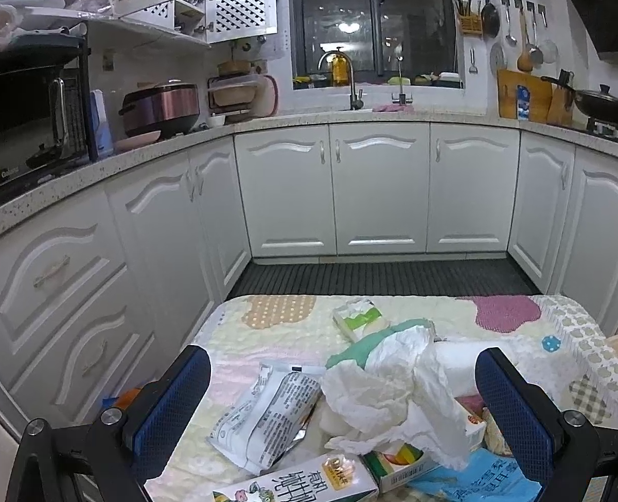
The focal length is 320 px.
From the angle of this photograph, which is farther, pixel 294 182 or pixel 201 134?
pixel 294 182

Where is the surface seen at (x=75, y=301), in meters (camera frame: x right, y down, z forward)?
(-0.497, 0.097, 0.532)

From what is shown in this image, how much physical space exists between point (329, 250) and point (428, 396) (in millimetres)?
1409

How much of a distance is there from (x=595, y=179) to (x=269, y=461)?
1.15 meters

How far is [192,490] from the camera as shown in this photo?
0.694 feet

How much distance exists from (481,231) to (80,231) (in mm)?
1651

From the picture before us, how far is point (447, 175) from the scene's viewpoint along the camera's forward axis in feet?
4.48

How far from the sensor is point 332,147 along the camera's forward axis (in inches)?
54.87

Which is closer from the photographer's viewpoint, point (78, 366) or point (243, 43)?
point (78, 366)

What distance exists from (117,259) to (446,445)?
2.516 feet

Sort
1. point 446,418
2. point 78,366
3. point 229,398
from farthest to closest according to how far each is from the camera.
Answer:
point 78,366, point 229,398, point 446,418

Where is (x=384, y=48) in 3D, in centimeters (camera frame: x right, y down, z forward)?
(45.7, -134.2, 173.4)

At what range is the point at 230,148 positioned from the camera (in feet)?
4.61

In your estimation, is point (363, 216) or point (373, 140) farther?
point (363, 216)

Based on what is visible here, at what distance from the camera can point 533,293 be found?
46.48 inches

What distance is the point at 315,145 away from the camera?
140.0 centimetres

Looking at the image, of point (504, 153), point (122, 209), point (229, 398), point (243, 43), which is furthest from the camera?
point (243, 43)

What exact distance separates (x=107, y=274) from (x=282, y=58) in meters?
1.67

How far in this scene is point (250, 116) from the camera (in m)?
1.84

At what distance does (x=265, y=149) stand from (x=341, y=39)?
1.05 meters

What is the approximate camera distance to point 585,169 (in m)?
0.75

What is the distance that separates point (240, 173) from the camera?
150.6 cm

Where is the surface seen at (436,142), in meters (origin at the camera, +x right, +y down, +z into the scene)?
(0.570, -0.505, 1.306)
